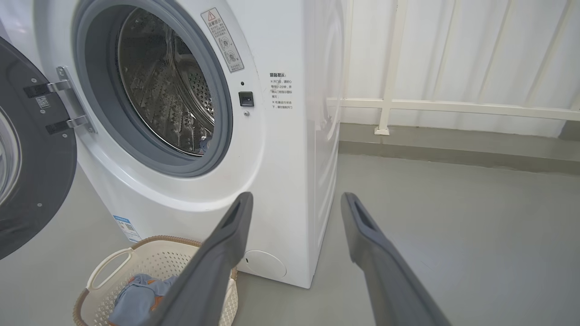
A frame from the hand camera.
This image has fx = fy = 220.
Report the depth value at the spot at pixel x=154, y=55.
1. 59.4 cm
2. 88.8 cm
1. 59.4 cm
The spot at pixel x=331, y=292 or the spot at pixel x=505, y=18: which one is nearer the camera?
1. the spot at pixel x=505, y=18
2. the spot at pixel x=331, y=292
2. the spot at pixel x=331, y=292
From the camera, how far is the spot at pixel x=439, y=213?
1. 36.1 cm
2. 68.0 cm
2. 68.0 cm
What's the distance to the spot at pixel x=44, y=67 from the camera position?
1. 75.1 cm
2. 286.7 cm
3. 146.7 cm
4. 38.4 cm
4. 38.4 cm
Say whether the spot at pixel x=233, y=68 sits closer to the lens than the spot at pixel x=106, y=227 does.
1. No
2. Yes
2. Yes
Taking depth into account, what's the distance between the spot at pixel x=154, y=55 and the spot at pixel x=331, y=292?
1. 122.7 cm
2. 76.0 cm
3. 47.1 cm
2. 76.0 cm
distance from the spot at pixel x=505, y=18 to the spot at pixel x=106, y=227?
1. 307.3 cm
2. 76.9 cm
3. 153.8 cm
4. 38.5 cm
3. 153.8 cm
